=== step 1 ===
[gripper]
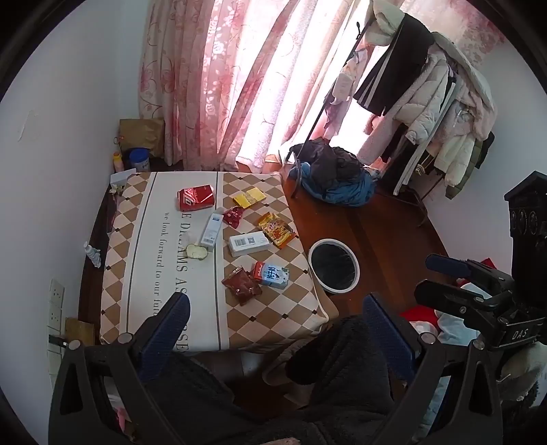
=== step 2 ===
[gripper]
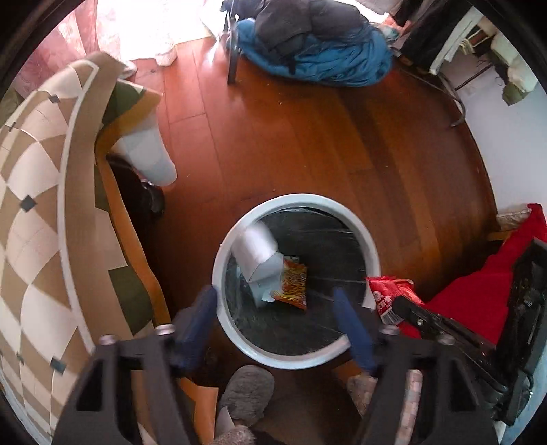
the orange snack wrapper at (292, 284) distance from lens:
44.0 cm
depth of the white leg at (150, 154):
35.3 cm
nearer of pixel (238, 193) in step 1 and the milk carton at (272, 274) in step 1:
the milk carton at (272, 274) in step 1
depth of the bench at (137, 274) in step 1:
43.4 cm
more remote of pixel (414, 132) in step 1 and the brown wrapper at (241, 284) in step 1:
pixel (414, 132) in step 1
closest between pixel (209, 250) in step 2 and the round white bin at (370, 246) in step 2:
the round white bin at (370, 246) in step 2
